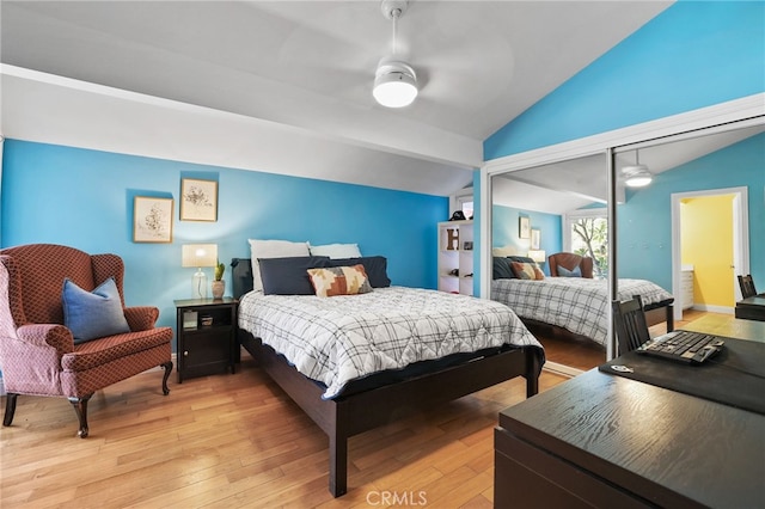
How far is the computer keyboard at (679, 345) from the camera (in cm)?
115.4
